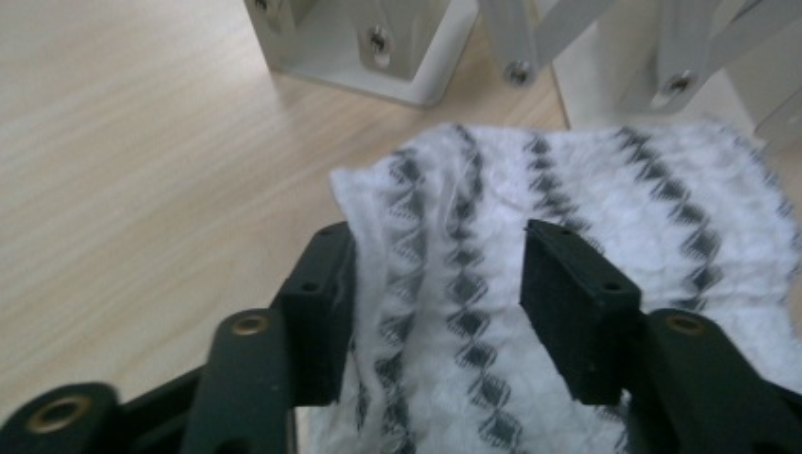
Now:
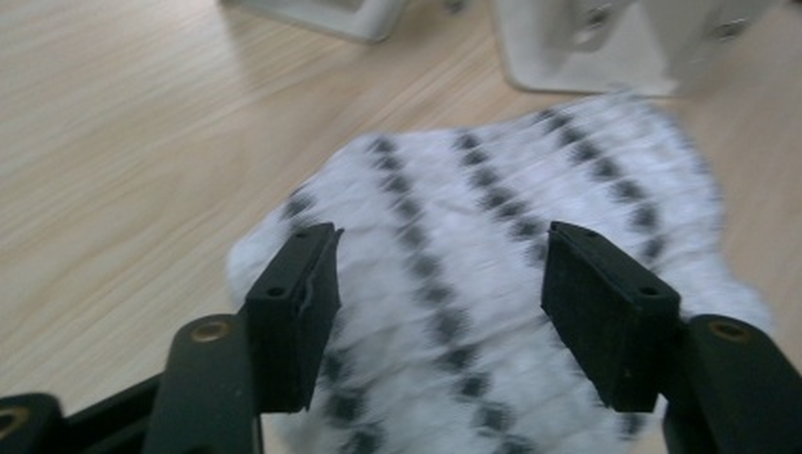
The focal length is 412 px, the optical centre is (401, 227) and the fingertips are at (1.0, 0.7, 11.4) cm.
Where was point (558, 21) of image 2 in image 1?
[632, 85]
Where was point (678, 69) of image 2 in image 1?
[767, 129]
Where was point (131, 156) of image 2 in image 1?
[188, 239]
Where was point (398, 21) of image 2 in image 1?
[449, 84]
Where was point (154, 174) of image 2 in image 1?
[210, 259]
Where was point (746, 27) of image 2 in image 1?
out of view
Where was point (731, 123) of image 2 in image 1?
out of view
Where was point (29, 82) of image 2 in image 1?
[94, 164]
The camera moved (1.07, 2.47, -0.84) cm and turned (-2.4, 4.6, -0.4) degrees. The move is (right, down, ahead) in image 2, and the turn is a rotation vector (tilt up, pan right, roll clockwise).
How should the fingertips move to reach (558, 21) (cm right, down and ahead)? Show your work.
In image 1: (632, 85)
Lens distortion: small
Corrected for the turn = (632, 85) rotated by (2.4, -4.6, 0.4) degrees = (594, 73)
Disparity in y = 73 - 21 = 52 px
Pixels from centre = 73 - 227 = -154 px
Depth = (focal length · move down - pixels from centre · move ahead) / disparity = (412 · 2.47 - (-154) · (-0.84)) / 52 = (1017.64 - 129.36) / 52 = 888.28 / 52 = 17.1 cm
Right of the camera = (x - centre x) · depth / focal length = (558 - 401) · 17.1 / 412 = 6.5 cm
Down from the camera = (y - centre y) · depth / focal length = (21 - 227) · 17.1 / 412 = -8.6 cm
From the fingertips = (right, down, depth) - fingertips = (6.5, -8.6, 17.1) - (1.0, 0.7, 11.4) = (5.5, -9.3, 5.7) cm
Would closing now pinch that exact spot? no
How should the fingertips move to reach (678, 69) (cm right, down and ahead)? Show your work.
In image 1: (767, 129)
Lens distortion: small
Corrected for the turn = (767, 129) rotated by (2.4, -4.6, 0.4) degrees = (716, 120)
Disparity in y = 120 - 69 = 51 px
Pixels from centre = 120 - 227 = -107 px
Depth = (focal length · move down - pixels from centre · move ahead) / disparity = (412 · 2.47 - (-107) · (-0.84)) / 51 = (1017.64 - 89.88) / 51 = 927.76 / 51 = 18.2 cm
Right of the camera ≈ 12.4 cm
Down from the camera ≈ -7.1 cm
From the fingertips = (right, down, depth) - fingertips = (12.4, -7.1, 18.2) - (1.0, 0.7, 11.4) = (11.4, -7.8, 6.8) cm
Would closing now pinch that exact spot? no
